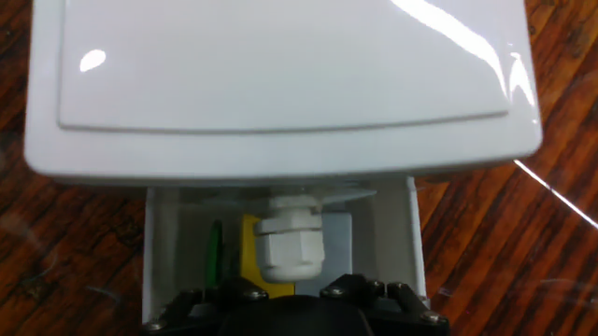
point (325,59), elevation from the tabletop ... 199mm.
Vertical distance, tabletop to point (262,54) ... 199mm.
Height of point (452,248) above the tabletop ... 0mm.
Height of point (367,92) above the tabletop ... 198mm.
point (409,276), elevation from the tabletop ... 87mm.
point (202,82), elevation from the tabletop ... 198mm.
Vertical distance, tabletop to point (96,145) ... 197mm.
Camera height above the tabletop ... 329mm.
